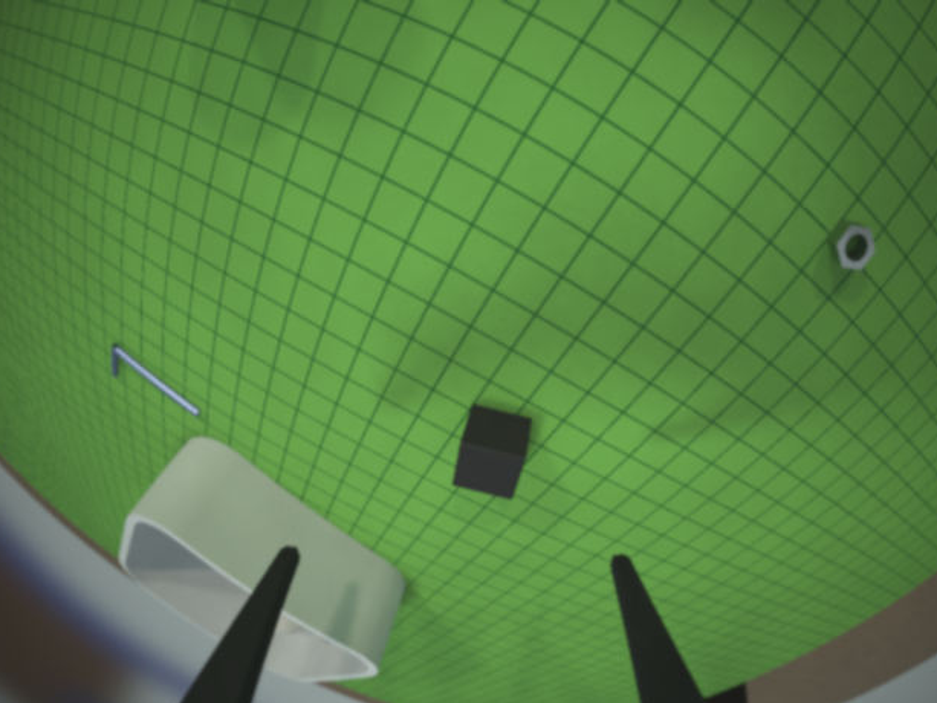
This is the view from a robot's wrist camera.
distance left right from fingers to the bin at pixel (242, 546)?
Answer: The horizontal offset in the image from the tool tip to the bin is 4.0 in to the left.
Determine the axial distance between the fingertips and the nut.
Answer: Along the tool axis, the nut sits beyond the tool tip by 1.0 in.
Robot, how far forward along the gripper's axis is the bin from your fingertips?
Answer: The axial distance from the jaws to the bin is 1.6 in.
